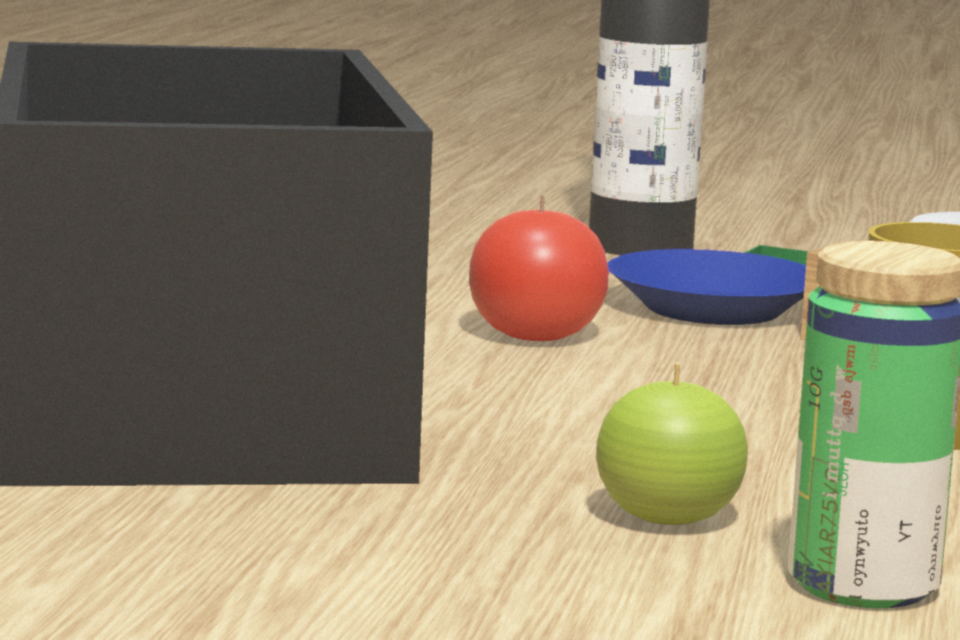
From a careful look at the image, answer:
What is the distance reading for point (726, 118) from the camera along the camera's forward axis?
2.381 metres

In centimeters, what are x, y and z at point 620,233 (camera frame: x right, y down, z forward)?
(9.9, -6.1, 170.2)

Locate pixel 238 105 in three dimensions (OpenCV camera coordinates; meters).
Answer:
(-0.139, -0.123, 1.391)

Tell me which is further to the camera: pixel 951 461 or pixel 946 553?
pixel 946 553

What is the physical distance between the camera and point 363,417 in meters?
1.144

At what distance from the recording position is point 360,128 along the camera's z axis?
1.117 meters

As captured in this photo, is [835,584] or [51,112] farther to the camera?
[51,112]

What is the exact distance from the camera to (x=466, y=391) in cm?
132.7

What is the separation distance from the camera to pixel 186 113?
4.551 ft

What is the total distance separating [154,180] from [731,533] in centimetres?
30.8

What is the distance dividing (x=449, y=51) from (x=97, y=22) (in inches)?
17.76

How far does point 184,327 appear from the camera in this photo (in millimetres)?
1120

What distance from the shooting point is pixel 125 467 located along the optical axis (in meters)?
1.131

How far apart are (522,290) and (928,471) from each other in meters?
0.445

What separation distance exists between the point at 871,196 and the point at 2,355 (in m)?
1.035

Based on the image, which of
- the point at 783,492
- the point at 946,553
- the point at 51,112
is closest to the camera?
the point at 946,553

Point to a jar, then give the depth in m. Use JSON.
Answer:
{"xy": [876, 424], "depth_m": 0.989}

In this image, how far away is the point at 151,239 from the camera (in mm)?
1108
